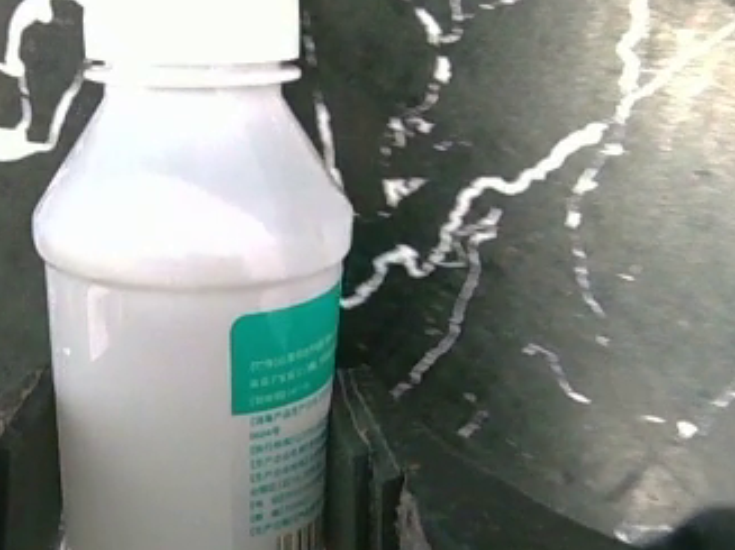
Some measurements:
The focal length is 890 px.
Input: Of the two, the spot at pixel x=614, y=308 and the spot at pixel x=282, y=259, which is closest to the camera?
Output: The spot at pixel x=282, y=259
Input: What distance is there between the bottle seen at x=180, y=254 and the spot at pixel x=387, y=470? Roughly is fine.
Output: About 4 cm
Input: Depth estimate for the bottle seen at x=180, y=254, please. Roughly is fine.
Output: About 11 cm
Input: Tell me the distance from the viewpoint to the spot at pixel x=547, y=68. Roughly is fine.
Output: About 14 cm
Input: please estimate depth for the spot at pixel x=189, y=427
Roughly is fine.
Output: About 11 cm
